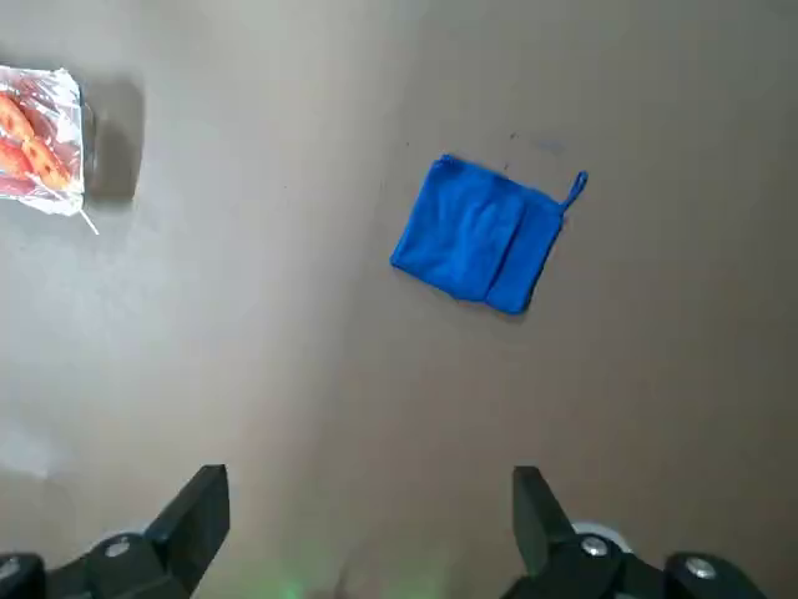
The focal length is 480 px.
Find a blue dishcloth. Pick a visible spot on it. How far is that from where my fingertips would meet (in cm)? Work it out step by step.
Where the fingertips would meet: pixel (374, 470), depth ≈ 15.6 cm
Blue dishcloth: pixel (480, 233), depth ≈ 57.3 cm
Ahead = object depth − fingertip depth = 57.3 − 15.6 = 41.7 cm
Right of the fingertips ≈ 10.3 cm
Down from the fingertips ≈ -13.5 cm
Total distance = √(ahead² + right² + down²) = √(41.7² + 10.3² + (-13.5)²) = 45.0 cm
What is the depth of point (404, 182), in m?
0.57
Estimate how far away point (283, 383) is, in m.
0.62
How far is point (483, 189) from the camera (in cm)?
56.5
